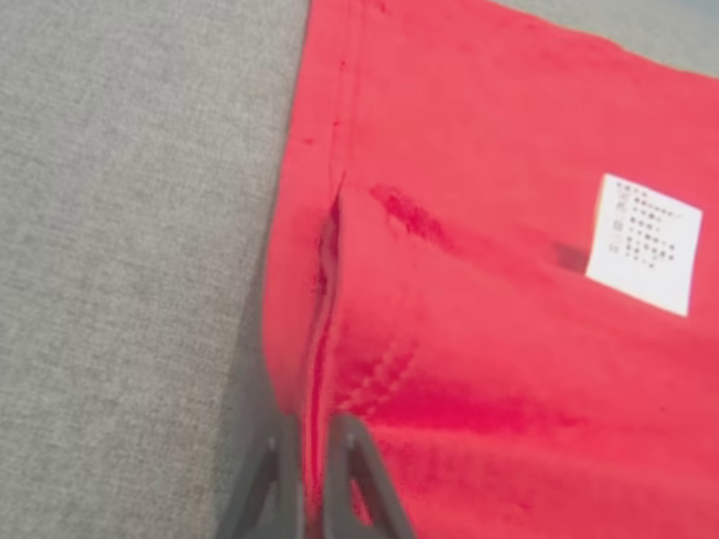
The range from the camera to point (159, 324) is 15.2 centimeters.
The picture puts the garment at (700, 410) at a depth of 15.0 centimeters.
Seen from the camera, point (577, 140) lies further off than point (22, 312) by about 6.8 centimeters.
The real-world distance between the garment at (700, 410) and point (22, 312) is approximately 14.4 centimeters.
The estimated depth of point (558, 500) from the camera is 11.9 centimeters.
